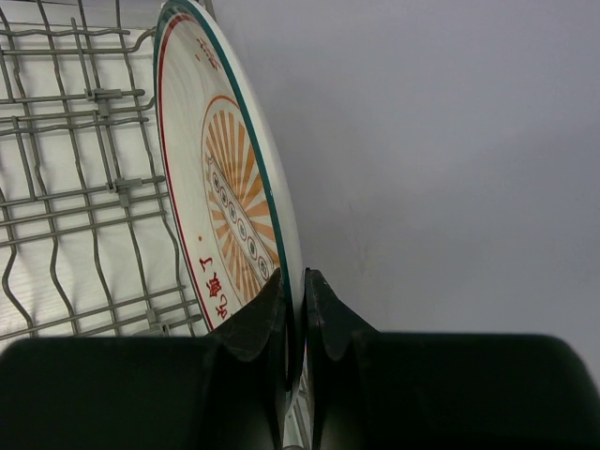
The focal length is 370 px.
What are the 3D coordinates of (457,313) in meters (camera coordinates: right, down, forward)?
(0.081, 0.046, 0.186)

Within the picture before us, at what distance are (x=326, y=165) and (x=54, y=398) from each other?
0.241m

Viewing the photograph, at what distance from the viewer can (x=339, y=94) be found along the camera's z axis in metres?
0.235

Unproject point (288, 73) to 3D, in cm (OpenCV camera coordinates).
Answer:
(-0.7, -11.5, 28.3)

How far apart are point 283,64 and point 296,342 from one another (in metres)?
0.242

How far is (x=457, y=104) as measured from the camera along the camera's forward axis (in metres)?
0.164

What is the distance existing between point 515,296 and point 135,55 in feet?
1.206

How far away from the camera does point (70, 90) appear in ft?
1.059

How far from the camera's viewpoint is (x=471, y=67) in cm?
15.6

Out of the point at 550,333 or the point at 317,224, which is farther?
the point at 317,224

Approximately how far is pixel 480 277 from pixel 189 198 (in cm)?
17.8

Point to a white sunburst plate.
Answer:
[230,178]

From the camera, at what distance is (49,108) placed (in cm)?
31.4

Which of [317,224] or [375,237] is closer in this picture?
[375,237]

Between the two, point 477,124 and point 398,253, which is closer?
point 477,124

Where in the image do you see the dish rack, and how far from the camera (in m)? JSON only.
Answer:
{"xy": [75, 187], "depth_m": 0.312}

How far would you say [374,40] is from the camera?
0.659 ft

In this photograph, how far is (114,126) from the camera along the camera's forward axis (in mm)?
332

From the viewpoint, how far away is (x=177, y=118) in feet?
0.692
